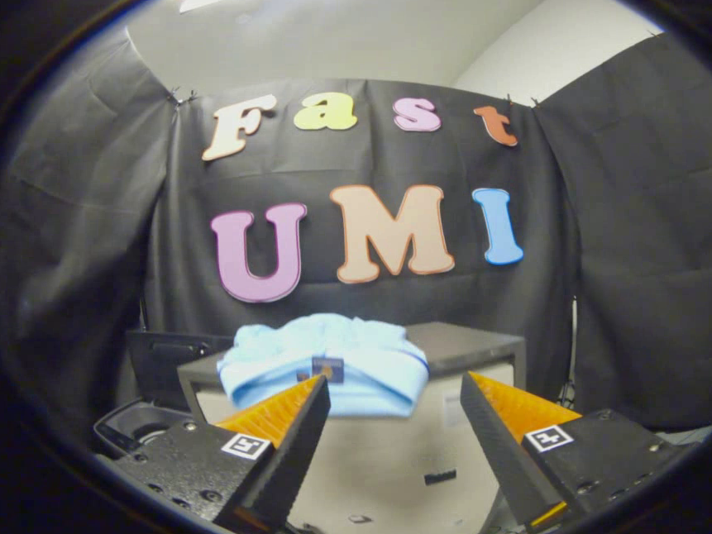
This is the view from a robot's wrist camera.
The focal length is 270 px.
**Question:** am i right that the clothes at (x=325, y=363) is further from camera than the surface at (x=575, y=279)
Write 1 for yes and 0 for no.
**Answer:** 0

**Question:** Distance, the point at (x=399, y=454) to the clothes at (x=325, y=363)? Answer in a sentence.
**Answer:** The actual distance between the point at (x=399, y=454) and the clothes at (x=325, y=363) is close to 13.4cm.

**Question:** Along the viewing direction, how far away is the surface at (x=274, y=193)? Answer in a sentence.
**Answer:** The photo places the surface at (x=274, y=193) at a depth of 59.6cm.

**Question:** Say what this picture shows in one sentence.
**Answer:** A two-jawed gripper faces a light-blue fabric item in front of a boxy grey object with a dark top, with colourful letters on a black curtain behind.

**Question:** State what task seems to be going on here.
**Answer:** The gripper seems to be handling a light-blue fabric item.

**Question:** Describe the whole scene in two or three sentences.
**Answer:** A fisheye view shows black and orange gripper jaws reaching in from the bottom, with a light-blue fabric item between and beyond them. Behind the fabric is a boxy grey object with a dark top. Black curtains surround the area, and large colourful letters on them spell "Fast UMI".

